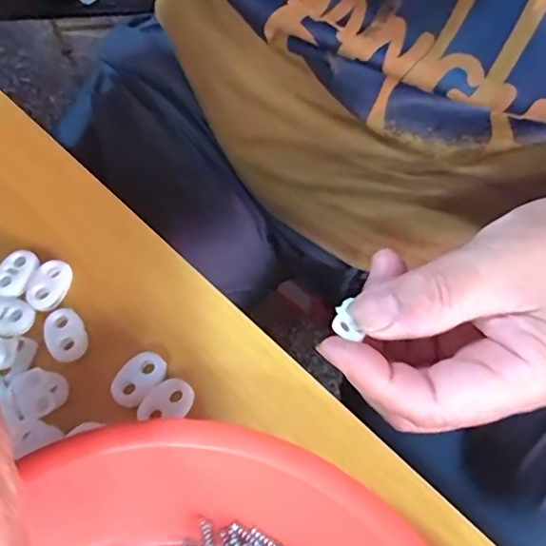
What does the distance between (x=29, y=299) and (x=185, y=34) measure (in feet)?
0.611

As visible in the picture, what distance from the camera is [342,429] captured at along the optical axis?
0.194 meters

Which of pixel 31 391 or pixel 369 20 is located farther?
pixel 369 20

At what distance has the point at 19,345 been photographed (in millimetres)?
207

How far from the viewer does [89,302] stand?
220mm

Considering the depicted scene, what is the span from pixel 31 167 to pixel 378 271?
174mm

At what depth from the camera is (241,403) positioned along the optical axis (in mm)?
201

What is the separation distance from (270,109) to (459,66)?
101mm

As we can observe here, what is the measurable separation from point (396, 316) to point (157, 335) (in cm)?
9.4

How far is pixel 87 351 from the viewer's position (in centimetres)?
20.9

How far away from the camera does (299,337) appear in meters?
0.762

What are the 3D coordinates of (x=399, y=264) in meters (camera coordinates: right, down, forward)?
(0.047, -0.003, 0.199)

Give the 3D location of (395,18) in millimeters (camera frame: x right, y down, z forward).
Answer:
(51, -105, 219)

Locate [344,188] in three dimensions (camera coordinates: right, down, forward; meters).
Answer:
(0.038, -0.045, 0.281)

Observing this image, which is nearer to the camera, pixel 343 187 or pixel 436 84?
pixel 436 84

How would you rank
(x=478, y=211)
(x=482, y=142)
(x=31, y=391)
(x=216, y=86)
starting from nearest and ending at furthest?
(x=31, y=391) → (x=482, y=142) → (x=478, y=211) → (x=216, y=86)

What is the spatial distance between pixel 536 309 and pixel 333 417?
0.264ft

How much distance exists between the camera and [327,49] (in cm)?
22.6

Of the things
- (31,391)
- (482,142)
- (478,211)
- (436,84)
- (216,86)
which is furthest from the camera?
(216,86)

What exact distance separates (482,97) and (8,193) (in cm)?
21.3

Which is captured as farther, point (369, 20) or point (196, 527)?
point (369, 20)

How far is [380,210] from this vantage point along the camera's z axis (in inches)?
11.00

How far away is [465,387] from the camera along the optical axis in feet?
0.559
